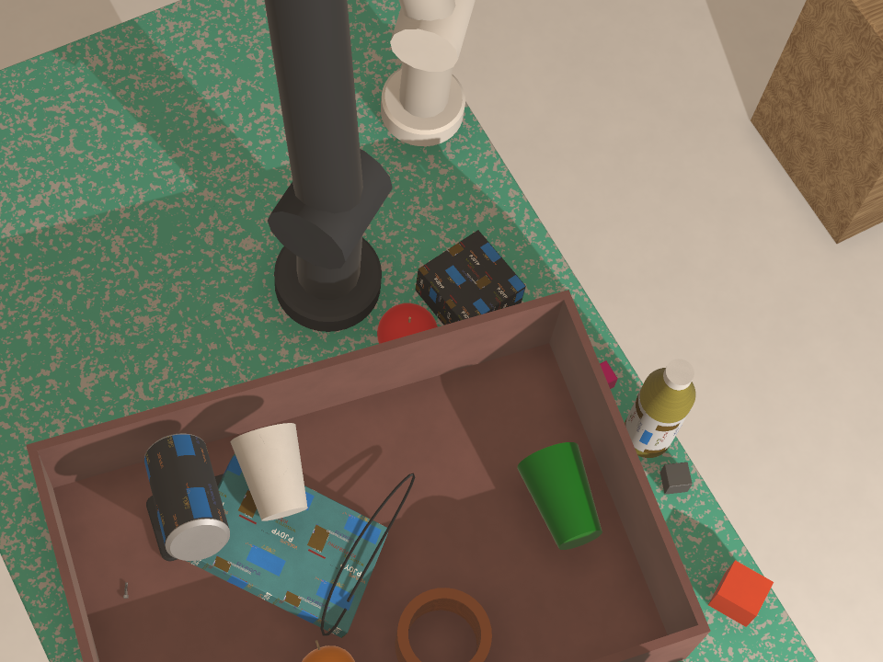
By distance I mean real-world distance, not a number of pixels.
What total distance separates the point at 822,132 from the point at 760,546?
0.728 metres

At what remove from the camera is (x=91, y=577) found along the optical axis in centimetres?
175.6

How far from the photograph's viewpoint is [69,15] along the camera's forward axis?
10.084 ft

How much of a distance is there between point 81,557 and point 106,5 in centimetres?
159.4

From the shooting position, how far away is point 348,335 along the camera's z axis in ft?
6.233

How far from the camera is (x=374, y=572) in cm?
178.3

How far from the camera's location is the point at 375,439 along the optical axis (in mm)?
1846

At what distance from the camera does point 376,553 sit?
5.793 ft

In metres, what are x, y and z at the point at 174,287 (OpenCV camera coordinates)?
(-0.309, -0.050, 1.908)

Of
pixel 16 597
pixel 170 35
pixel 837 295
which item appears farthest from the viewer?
pixel 837 295

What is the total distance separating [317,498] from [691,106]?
1.576 meters

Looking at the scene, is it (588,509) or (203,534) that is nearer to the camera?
(203,534)

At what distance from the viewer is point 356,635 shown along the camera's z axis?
1.752 m

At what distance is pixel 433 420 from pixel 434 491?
0.084 m

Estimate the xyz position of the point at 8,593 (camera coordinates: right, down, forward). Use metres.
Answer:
(-0.685, 0.416, 2.616)

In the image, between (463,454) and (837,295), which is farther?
(837,295)

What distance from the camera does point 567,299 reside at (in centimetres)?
180.6
